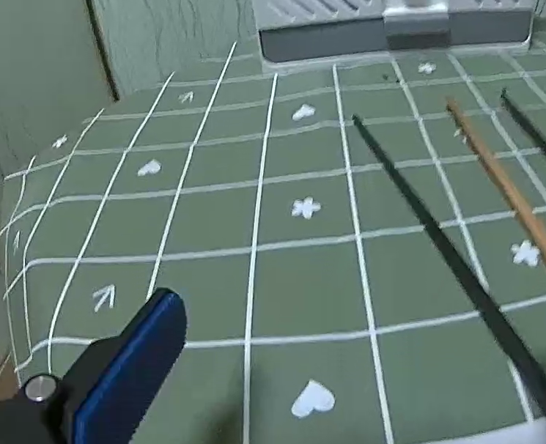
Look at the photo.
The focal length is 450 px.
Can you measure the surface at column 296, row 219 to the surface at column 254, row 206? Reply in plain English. distance from the surface at column 296, row 219 to the surface at column 254, row 206 is roughly 25 mm
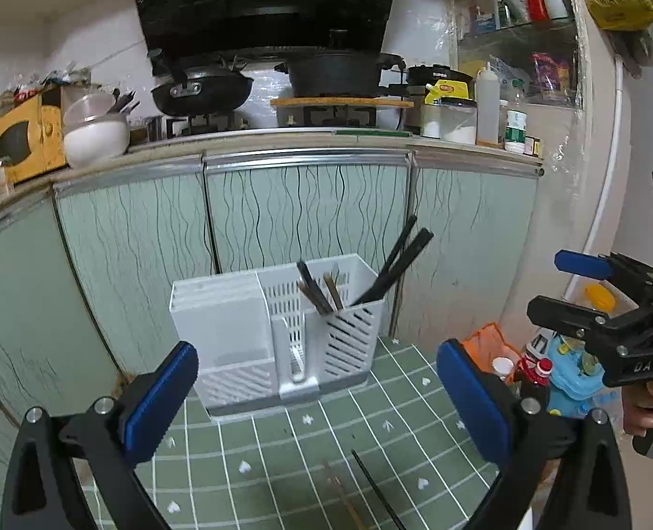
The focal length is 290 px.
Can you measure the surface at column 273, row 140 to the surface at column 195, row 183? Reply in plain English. distance from the surface at column 273, row 140 to the surface at column 195, row 183 is roughly 190 mm
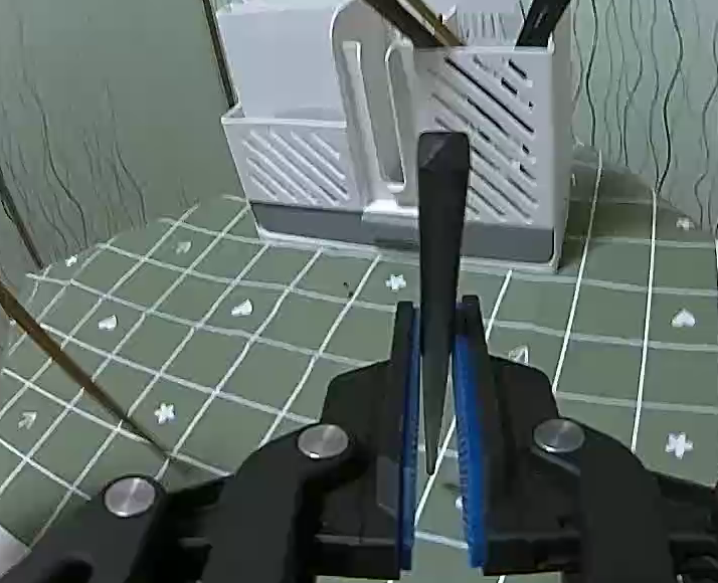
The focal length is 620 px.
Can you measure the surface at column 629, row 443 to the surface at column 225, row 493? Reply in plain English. distance from the surface at column 629, row 443 to the surface at column 225, row 493 is roughly 275 mm
